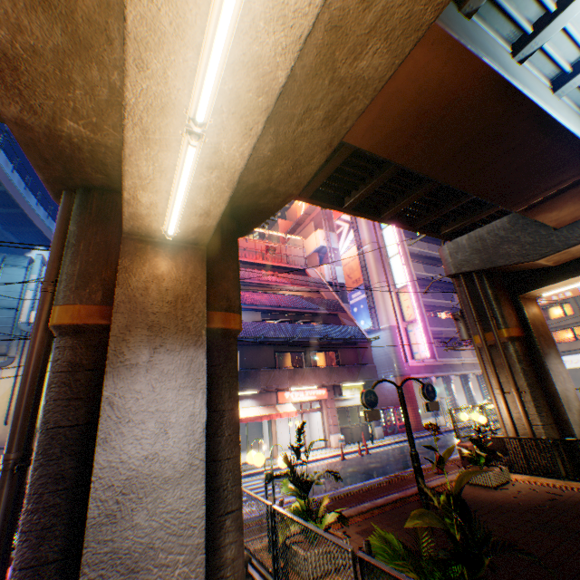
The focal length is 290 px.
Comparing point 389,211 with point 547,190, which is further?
point 389,211

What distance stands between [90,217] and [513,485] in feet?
44.0

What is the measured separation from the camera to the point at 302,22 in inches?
102

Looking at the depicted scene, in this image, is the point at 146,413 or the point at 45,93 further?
the point at 146,413

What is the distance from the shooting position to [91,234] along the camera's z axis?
17.6ft

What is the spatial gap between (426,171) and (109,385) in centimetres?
754

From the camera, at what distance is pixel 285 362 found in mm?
21844

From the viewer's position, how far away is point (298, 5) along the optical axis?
2.49m

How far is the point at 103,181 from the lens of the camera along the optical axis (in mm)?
5391

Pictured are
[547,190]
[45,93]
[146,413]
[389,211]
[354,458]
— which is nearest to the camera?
[45,93]

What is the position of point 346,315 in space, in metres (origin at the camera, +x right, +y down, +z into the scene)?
(5.14, 2.34, 26.30)

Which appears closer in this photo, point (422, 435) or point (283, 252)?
point (422, 435)

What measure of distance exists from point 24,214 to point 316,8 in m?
40.9

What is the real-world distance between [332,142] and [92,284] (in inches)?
185

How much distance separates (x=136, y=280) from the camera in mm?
5105

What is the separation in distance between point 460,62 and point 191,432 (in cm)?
718

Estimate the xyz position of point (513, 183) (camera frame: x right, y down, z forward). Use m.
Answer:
(5.69, -2.71, 7.39)

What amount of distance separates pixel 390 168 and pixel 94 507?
9.52 metres

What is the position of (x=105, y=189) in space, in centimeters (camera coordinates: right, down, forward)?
(-363, -197, 571)

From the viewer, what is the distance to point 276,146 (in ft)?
15.0

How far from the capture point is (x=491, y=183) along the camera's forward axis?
7.30m

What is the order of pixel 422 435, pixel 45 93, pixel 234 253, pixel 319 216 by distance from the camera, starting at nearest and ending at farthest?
pixel 45 93 < pixel 234 253 < pixel 422 435 < pixel 319 216

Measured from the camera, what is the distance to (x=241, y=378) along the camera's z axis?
1789 centimetres
